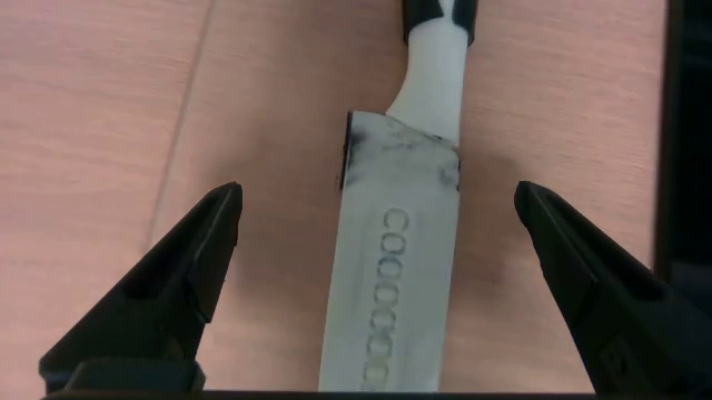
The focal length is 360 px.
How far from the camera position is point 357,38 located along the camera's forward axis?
6.08 inches

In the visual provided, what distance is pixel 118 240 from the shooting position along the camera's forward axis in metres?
0.135

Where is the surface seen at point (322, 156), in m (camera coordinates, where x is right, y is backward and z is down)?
(-0.012, -0.143, -0.017)

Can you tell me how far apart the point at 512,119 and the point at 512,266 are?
0.060 m

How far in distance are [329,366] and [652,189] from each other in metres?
0.144

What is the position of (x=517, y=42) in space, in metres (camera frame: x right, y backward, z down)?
(0.072, -0.155, -0.068)

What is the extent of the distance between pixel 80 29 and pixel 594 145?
0.222 m

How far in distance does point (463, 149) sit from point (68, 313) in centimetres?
16.1

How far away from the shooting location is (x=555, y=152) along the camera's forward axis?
0.475 ft

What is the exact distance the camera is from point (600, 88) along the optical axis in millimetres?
151

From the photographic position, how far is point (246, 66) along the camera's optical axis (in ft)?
0.496

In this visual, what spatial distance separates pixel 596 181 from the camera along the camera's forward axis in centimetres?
14.3

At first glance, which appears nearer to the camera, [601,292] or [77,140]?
[601,292]

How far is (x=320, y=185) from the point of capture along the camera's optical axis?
140mm

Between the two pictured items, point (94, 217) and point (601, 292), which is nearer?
point (601, 292)

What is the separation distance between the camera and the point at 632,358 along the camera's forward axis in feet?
0.236

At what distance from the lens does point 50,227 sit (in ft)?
0.443

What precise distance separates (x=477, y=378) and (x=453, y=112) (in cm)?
9.8

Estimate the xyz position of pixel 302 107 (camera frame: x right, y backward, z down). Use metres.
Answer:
(-0.021, -0.148, -0.037)

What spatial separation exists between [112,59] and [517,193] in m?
0.173

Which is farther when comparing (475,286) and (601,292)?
(475,286)
